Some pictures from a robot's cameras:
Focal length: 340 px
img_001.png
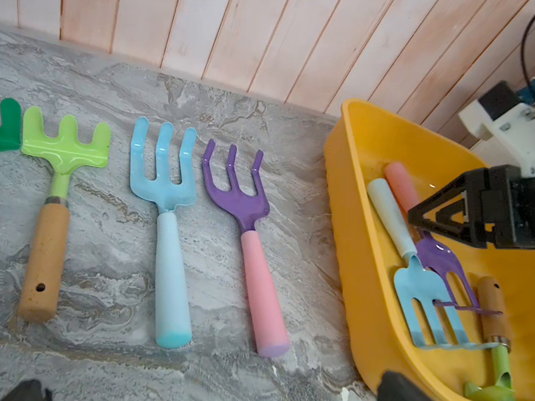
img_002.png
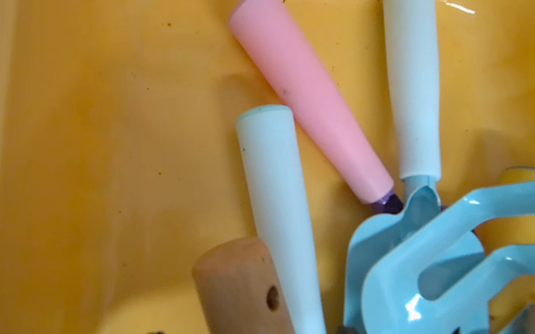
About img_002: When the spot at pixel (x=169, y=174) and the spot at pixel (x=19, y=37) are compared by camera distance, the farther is the spot at pixel (x=169, y=174).
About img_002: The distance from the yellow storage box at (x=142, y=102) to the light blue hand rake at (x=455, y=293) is 144 millimeters.
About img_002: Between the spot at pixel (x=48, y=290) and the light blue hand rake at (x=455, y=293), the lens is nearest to the spot at pixel (x=48, y=290).
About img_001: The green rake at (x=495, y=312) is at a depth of 401 millimeters.
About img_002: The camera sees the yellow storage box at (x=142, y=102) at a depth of 137 millimeters.
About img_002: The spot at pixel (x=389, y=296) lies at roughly 132 millimeters from the camera.
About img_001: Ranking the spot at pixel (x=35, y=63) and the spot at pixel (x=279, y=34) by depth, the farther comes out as the spot at pixel (x=279, y=34).
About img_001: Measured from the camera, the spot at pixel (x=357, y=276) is 314 millimeters away.
